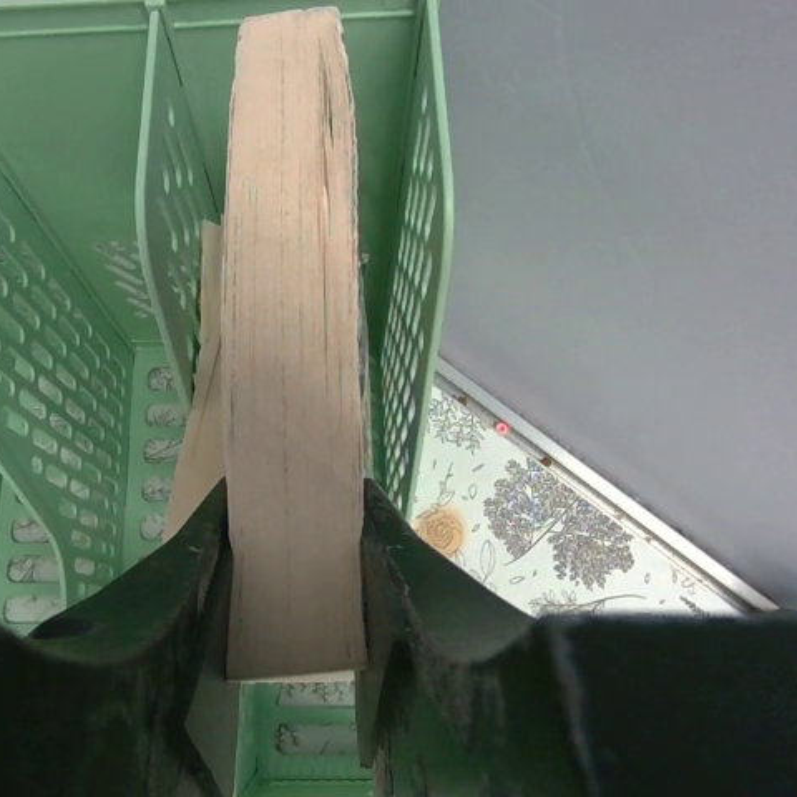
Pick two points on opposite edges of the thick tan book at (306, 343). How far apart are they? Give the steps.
Actual span ≈ 2.3 cm
Edges: (224, 345), (360, 342)
Span in pixels = √((360 − 224)² + (345 − 342)²) = 136 px
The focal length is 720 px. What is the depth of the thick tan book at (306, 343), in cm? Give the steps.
Depth = focal length × actual span / span in pixels = 720 × 2.3 / 136 = 12.2 cm
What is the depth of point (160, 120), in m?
0.20
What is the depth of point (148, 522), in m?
0.43
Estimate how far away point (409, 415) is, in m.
0.27
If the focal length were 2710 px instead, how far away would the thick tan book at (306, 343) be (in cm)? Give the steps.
Depth = focal length × actual span / span in pixels = 2710 × 2.3 / 136 = 45.8 cm
